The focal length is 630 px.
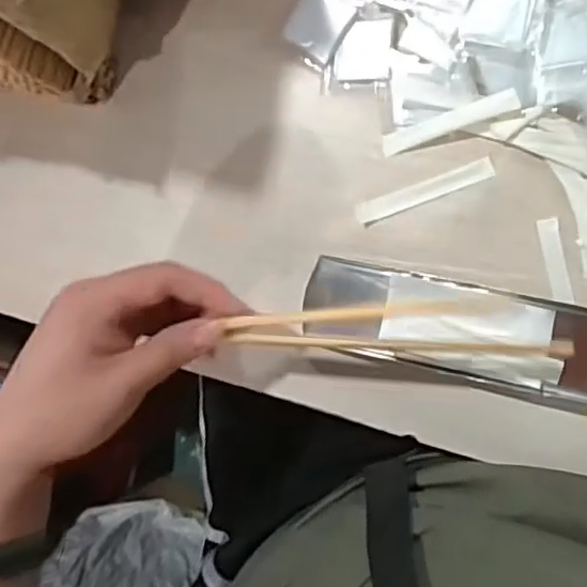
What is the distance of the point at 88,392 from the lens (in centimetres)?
34.5

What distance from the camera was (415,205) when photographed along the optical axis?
0.388 m

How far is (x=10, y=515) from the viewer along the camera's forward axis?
35.4 centimetres

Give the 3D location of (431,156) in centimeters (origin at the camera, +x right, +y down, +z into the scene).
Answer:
(8.8, -8.8, 38.1)

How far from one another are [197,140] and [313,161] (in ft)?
0.272

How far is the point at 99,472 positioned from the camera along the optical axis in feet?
3.221

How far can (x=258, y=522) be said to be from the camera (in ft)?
1.606

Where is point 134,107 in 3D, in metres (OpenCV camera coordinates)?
(-0.104, -0.130, 0.442)

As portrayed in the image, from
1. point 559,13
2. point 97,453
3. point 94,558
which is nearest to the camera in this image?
point 559,13

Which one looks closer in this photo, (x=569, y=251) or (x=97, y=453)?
(x=569, y=251)

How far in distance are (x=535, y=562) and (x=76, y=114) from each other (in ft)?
1.280

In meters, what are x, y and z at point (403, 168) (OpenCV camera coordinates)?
(0.071, -0.081, 0.387)

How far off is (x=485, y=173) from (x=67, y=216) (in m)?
0.286

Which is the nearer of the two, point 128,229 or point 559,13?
point 559,13

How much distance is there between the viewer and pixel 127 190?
0.443 meters

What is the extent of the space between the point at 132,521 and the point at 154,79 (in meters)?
0.657

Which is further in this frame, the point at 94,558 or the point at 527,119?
the point at 94,558

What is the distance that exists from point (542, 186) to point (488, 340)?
0.328 feet

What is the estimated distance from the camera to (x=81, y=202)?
18.06 inches

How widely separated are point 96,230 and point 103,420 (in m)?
0.151

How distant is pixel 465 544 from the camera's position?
0.335 metres

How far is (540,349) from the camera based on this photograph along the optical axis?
34.7cm

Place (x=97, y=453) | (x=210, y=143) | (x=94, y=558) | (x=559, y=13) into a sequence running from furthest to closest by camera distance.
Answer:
(x=97, y=453) → (x=94, y=558) → (x=210, y=143) → (x=559, y=13)
